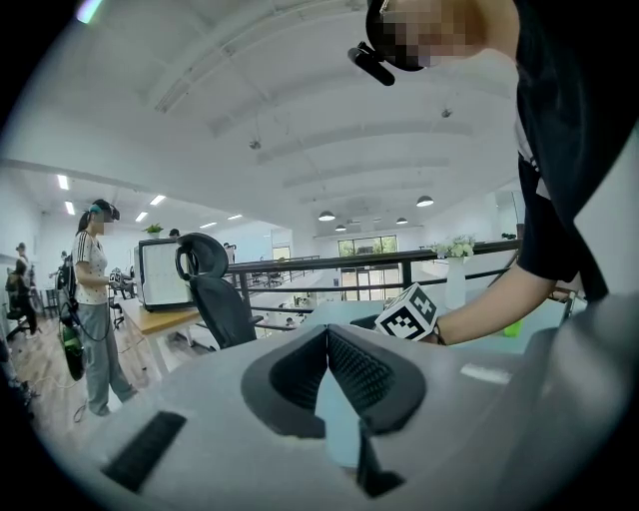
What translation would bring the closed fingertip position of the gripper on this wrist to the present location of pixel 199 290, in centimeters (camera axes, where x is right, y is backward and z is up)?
(-43.2, -30.9, -7.5)

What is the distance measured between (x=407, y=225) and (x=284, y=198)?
5455 millimetres

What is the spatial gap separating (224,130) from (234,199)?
4.840 feet

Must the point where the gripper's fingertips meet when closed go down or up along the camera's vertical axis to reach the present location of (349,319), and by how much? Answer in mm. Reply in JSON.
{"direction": "down", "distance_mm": 256}

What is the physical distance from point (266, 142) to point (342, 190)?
125.39 inches

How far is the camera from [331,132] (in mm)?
2768

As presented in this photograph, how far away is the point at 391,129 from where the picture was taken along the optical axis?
2.610 meters

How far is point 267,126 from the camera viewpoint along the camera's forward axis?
2.330 m

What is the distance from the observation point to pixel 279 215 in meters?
4.893

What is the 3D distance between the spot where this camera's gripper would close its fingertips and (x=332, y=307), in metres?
0.779

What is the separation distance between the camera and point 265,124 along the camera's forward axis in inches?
89.14

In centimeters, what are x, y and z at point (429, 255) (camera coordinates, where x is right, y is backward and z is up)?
(74.4, -93.7, -2.0)

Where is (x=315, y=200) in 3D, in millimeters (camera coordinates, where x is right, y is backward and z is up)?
(-345, -5560, 2030)

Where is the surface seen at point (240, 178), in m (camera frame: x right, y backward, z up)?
(-1.981, -3.083, 1.777)

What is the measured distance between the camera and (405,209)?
651.6 centimetres

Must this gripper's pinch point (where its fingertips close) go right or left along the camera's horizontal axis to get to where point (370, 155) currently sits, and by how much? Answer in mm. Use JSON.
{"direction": "right", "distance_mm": 1255}

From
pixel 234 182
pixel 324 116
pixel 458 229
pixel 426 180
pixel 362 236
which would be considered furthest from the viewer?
pixel 362 236

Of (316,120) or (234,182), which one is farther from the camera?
(234,182)

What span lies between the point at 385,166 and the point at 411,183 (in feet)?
5.010

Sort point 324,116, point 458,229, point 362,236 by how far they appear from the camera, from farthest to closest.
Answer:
point 362,236 → point 458,229 → point 324,116

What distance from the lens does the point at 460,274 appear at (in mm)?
544

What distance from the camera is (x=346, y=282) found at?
26.742 feet

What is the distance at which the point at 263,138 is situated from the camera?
8.617 ft

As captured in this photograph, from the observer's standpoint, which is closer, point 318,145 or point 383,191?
point 318,145

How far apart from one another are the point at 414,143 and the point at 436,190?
2717 millimetres

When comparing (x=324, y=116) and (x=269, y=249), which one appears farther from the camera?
(x=269, y=249)

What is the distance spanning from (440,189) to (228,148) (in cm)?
665.1
